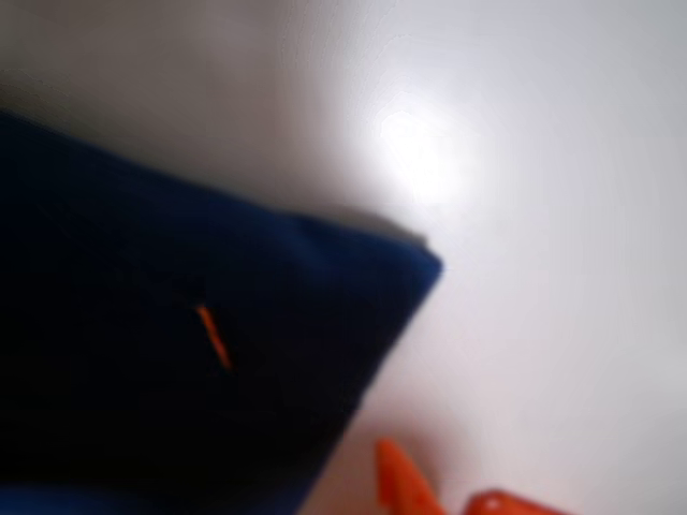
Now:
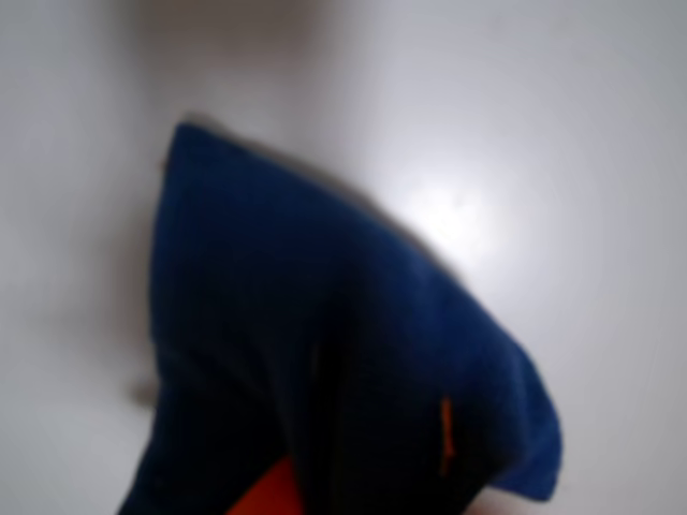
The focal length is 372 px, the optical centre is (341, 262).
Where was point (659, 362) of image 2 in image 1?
[670, 281]
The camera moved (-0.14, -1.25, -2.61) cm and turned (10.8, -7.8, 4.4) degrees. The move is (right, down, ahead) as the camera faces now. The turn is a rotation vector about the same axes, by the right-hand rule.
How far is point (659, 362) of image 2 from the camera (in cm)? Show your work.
In image 1: (670, 281)
Lens distortion: small
With the camera's turn undone = (670, 281) rotated by (-10.8, 7.8, -4.4) degrees = (787, 329)
Disparity in x = 787 − 659 = 128 px
Pixels from centre = 787 − 341 = 446 px
Depth = (focal length × move right − pixels from centre × move ahead) ÷ disparity = (372 × (-0.14) − 446 × (-2.61)) ÷ 128 = (-52.08 − (-1164.06)) ÷ 128 = 1111.98 ÷ 128 = 8.7 cm
